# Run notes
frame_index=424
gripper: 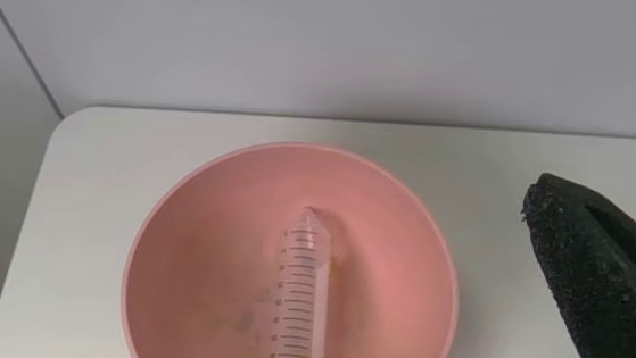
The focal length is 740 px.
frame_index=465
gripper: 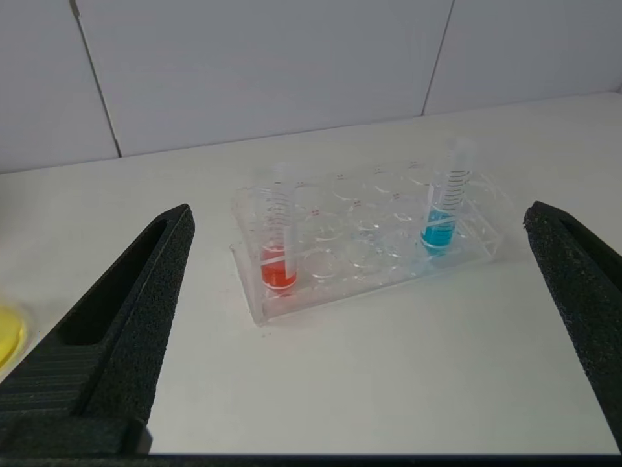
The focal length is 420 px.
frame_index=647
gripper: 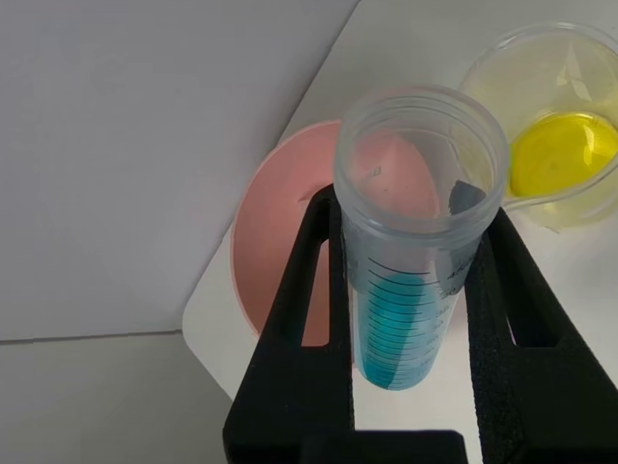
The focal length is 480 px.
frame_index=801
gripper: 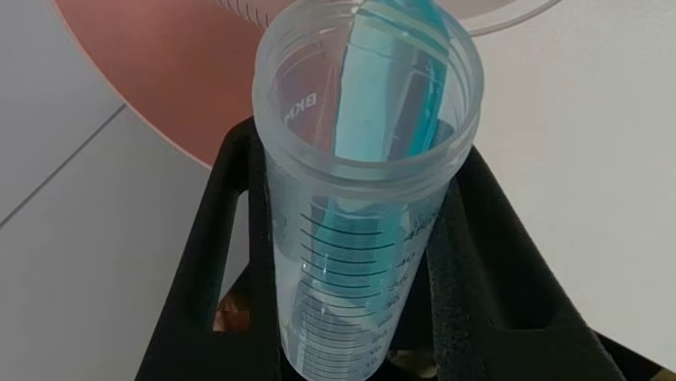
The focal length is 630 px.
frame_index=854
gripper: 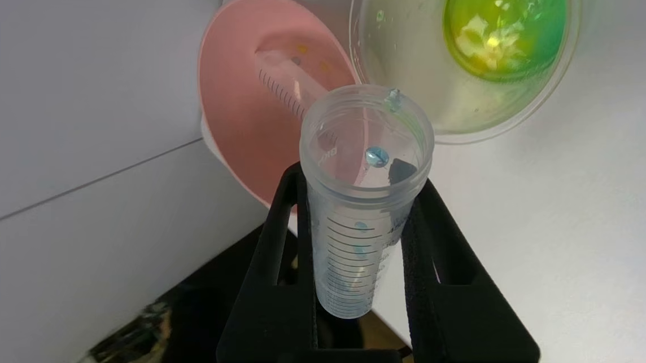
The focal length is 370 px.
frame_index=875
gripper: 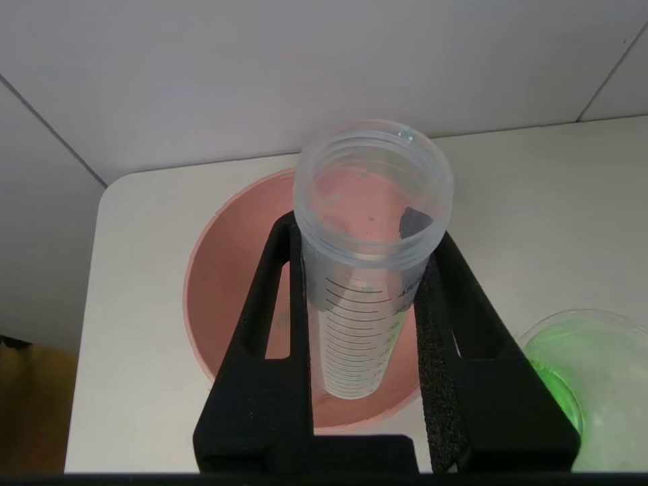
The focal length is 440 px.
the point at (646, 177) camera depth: 34.0 centimetres
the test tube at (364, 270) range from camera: 10.0 centimetres
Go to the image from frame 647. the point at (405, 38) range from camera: 35.9 centimetres
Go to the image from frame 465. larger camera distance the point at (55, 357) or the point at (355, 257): The point at (355, 257)
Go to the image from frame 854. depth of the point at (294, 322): 7.1 centimetres
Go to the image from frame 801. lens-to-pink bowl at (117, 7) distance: 25.7 centimetres
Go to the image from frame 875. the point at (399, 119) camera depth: 33.6 centimetres
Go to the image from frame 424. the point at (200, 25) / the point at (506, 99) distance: 17.2 centimetres
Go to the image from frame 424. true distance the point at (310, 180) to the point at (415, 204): 5.9 centimetres
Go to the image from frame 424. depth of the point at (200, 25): 39.3 centimetres
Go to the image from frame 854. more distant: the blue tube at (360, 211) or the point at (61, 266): The point at (61, 266)
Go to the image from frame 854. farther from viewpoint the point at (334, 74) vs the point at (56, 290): The point at (56, 290)
